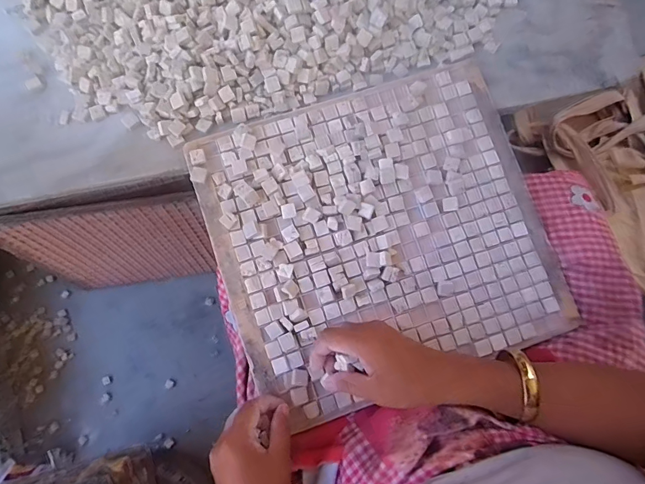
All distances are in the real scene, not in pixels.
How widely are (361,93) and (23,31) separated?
41.6 centimetres

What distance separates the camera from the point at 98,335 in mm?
896

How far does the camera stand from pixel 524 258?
0.451 metres

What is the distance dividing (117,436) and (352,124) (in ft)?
2.662

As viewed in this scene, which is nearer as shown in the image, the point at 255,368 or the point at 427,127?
the point at 255,368

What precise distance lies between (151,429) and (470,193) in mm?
801

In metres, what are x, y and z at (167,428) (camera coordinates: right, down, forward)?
(-0.328, 0.394, 0.861)

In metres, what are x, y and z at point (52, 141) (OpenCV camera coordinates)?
(-0.305, -0.114, 0.458)

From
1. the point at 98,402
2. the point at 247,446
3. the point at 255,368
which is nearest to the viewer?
the point at 247,446

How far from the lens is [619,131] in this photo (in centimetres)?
107.2

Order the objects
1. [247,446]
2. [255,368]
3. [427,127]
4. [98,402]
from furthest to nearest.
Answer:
[98,402]
[427,127]
[255,368]
[247,446]

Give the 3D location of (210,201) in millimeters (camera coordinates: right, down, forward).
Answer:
(-122, -44, 443)

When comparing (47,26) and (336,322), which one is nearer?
(336,322)

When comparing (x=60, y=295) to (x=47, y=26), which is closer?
(x=47, y=26)

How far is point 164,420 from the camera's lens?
2.844 ft

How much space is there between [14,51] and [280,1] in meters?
0.325

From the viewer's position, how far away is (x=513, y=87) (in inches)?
19.47

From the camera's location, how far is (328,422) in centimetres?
41.9

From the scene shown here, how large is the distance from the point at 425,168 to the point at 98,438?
85.5 cm

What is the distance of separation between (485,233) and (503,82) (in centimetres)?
19.0

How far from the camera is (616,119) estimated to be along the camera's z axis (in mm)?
1074

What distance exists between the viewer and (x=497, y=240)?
1.476 ft

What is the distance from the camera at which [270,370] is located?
419 mm
